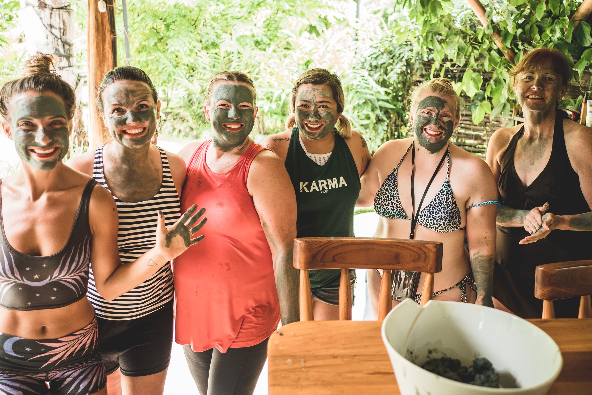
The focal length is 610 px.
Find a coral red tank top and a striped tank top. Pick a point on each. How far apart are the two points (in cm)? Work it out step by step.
Coral red tank top: at (224, 262), depth ≈ 169.6 cm
Striped tank top: at (136, 246), depth ≈ 165.7 cm
Offset across the image ≈ 23.9 cm
Depth offset = 169.6 − 165.7 = 3.9 cm
Distance = √(offset across the image² + depth offset²) = √(23.9² + 3.9²) = 24.2 cm
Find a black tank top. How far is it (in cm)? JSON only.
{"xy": [323, 196], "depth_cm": 195.2}
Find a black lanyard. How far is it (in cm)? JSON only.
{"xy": [412, 192], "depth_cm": 192.4}
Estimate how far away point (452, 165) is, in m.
1.90
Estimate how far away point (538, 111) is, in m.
2.01
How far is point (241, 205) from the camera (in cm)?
168.3
